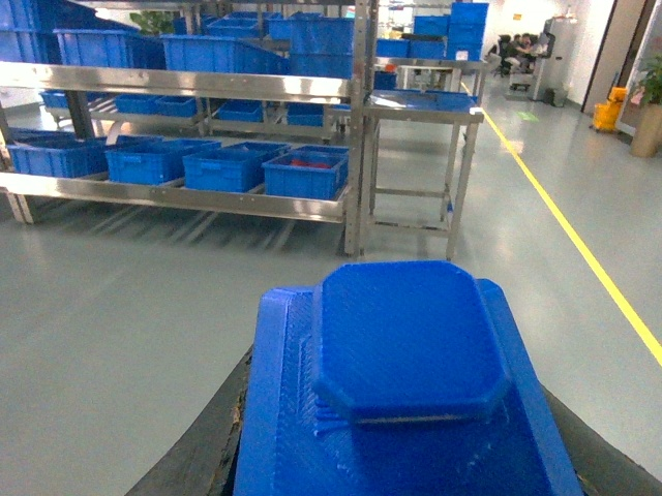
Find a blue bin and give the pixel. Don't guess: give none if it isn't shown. (233,166)
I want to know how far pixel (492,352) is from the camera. about 6.3 cm
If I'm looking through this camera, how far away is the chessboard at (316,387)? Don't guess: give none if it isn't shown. none
